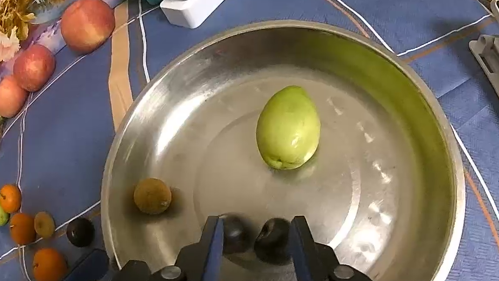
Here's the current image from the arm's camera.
Suppose the image is a map with north at the bottom. Is the large orange seen at (48, 268) north of the green fruit seen at (289, 127)? yes
With scissors working down from the picture's top, which of the tan round fruit seen at (152, 195) or the large orange seen at (48, 268) do they reach first? the tan round fruit
To grab the large orange seen at (48, 268) from the side while staying clear of the green fruit seen at (289, 127), approach from its right or left side, camera's view? left
Switching this landscape shot to portrait by rotating it 90 degrees to the left, is the large orange seen at (48, 268) below or above the tan round fruit seen at (152, 195)? below
To move the green fruit seen at (289, 127) onto the spot of the tan round fruit seen at (152, 195) by the shortest path, which way does it go in the image, left or right? left
